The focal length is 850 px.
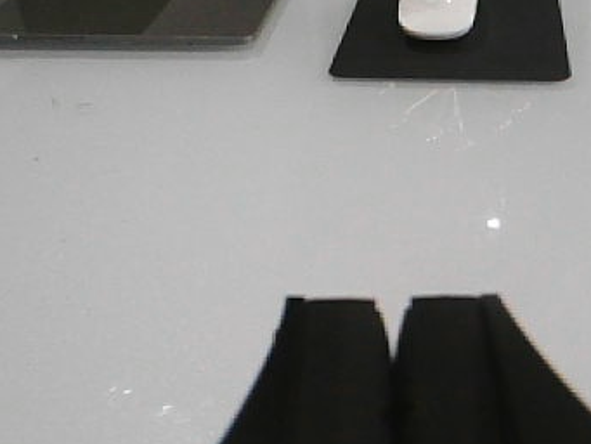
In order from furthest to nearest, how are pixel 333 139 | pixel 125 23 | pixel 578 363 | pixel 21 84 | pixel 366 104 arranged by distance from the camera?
1. pixel 125 23
2. pixel 21 84
3. pixel 366 104
4. pixel 333 139
5. pixel 578 363

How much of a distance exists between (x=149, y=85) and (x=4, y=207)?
149mm

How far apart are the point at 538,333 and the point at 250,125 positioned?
24.0 centimetres

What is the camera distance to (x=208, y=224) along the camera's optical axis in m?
0.445

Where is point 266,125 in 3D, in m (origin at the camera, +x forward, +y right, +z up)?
(0.527, -0.018, 0.059)

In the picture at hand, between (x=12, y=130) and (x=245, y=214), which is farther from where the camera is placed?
(x=12, y=130)

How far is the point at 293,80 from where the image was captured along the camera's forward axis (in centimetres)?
57.7

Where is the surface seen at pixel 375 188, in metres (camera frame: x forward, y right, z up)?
(0.460, 0.043, 0.018)

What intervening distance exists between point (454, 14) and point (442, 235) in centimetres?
24.0

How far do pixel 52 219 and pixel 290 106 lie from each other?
16.4 centimetres

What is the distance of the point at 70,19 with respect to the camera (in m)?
0.674

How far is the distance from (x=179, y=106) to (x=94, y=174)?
8.6 cm

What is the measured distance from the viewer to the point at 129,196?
1.554ft

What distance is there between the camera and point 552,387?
92mm

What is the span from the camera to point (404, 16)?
603mm

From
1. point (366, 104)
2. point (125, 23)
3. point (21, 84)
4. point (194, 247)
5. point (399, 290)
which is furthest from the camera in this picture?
point (125, 23)

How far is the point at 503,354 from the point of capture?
99 millimetres

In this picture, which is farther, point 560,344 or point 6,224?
point 6,224

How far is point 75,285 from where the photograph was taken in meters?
0.416

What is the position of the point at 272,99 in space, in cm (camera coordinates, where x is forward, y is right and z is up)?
(55.5, -1.5, 7.9)

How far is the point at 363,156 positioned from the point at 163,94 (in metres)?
0.161

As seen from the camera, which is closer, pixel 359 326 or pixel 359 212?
pixel 359 326

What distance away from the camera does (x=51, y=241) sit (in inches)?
17.58
